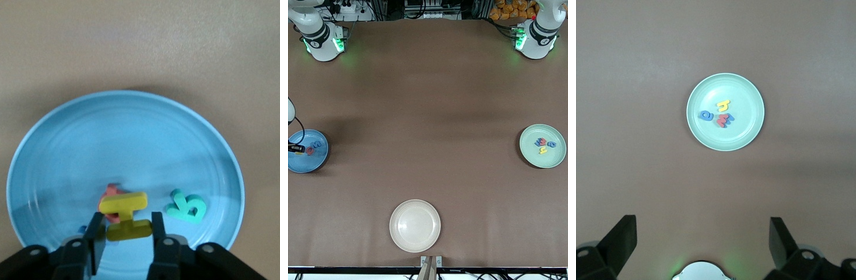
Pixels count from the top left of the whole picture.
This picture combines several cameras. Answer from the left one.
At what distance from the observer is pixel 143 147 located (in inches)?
7.54

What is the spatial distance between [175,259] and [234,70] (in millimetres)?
146

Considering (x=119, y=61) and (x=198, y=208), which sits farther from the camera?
(x=198, y=208)

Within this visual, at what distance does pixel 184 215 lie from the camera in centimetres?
20.3

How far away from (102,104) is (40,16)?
0.265ft

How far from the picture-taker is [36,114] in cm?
19.0

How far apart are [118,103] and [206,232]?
14.1cm

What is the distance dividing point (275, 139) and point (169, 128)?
9.5 centimetres

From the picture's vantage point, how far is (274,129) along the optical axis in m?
0.190

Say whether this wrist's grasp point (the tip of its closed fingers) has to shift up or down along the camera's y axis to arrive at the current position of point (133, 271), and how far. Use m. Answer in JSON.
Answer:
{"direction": "down", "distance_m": 0.069}

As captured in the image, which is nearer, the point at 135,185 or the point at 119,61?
the point at 119,61

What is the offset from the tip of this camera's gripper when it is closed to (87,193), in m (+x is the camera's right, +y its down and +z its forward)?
(-0.038, -0.012, 0.040)

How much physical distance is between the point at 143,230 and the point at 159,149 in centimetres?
6.9

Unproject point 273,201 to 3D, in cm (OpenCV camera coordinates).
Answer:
(12.7, 5.8, 21.0)

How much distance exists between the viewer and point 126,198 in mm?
152

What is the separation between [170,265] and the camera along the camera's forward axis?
92 millimetres

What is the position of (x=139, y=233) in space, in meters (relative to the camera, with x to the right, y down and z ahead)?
(-0.001, 0.061, 0.148)

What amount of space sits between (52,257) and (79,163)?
0.092 metres

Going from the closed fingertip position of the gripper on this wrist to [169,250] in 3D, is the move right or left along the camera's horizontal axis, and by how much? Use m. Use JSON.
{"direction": "right", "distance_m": 0.023}

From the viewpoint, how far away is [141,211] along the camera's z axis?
209 mm

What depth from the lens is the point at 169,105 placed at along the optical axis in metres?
0.166

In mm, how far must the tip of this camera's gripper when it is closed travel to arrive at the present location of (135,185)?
43

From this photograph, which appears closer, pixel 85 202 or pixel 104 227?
pixel 104 227

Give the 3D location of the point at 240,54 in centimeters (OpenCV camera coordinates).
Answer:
(7.9, -6.7, 17.4)

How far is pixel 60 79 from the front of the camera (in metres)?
0.182

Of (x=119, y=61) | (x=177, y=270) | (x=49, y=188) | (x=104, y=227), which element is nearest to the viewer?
(x=177, y=270)

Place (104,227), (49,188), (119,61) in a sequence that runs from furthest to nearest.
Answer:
(49,188) → (119,61) → (104,227)
